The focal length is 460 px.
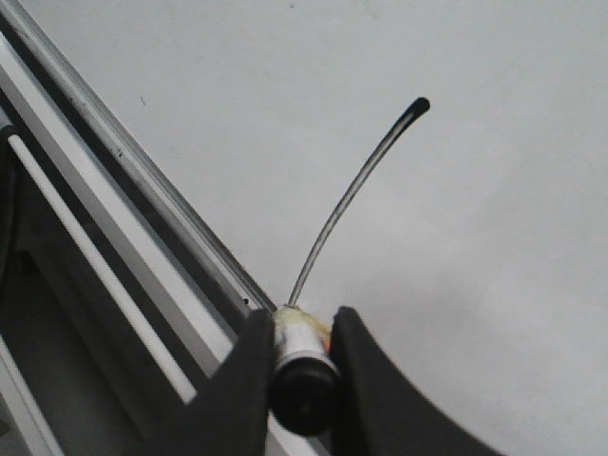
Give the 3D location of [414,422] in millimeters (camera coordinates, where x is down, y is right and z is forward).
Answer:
(30, 16, 68)

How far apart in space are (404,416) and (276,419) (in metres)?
0.024

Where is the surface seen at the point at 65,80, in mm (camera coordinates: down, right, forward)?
(-107, -189, 366)

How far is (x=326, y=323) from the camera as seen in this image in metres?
0.268

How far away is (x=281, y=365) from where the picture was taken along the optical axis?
0.086 metres

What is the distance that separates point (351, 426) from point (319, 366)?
0.011m

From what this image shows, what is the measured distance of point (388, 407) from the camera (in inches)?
2.85

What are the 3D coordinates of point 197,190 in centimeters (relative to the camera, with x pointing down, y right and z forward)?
(-1.9, -7.7, 32.2)

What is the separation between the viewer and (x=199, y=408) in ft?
0.237

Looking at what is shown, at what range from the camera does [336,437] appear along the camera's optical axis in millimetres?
95

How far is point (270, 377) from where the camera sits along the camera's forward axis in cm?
8.6

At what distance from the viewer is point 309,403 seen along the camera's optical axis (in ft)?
0.270

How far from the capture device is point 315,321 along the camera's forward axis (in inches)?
4.68

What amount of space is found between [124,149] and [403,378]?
11.82 inches

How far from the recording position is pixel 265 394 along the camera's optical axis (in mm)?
79

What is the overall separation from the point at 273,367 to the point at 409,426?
31 mm
